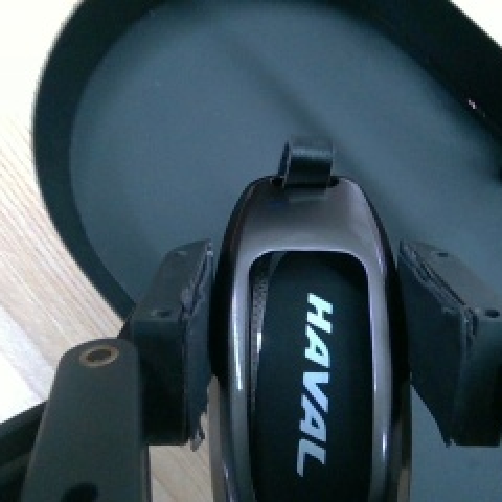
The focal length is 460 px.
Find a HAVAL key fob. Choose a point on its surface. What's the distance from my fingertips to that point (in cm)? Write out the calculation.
Where the fingertips would meet: at (302, 277), depth ≈ 11.2 cm
HAVAL key fob: at (308, 392), depth ≈ 8.4 cm
Ahead = object depth - fingertip depth = 8.4 - 11.2 = -2.8 cm
Right of the fingertips ≈ -0.1 cm
Down from the fingertips ≈ 2.0 cm
Straight-line distance = √(ahead² + right² + down²) = √((-2.8)² + (-0.1)² + 2.0²) = 3.4 cm
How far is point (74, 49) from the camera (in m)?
0.161
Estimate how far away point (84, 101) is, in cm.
17.8
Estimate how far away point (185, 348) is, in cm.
7.2
